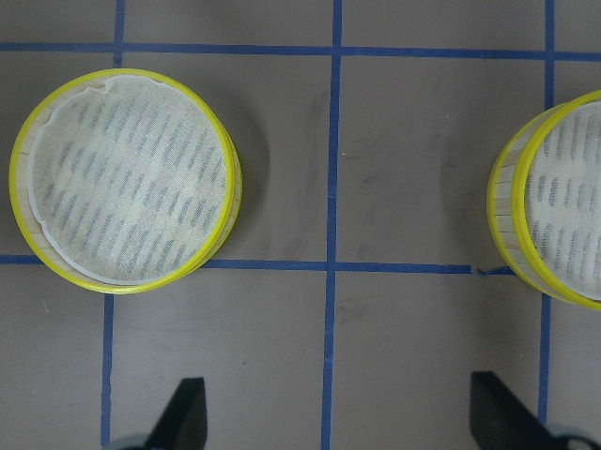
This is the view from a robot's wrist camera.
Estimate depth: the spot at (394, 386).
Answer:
476 millimeters
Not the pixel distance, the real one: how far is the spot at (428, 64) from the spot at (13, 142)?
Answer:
466 millimeters
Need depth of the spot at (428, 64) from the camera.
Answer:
476 millimeters
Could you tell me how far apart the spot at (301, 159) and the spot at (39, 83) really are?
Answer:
303 millimeters
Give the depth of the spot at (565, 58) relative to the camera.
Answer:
477 millimeters
